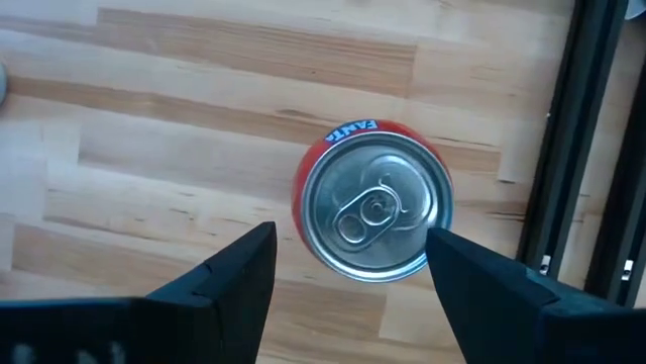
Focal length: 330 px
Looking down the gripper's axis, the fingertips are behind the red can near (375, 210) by 0.025 m.
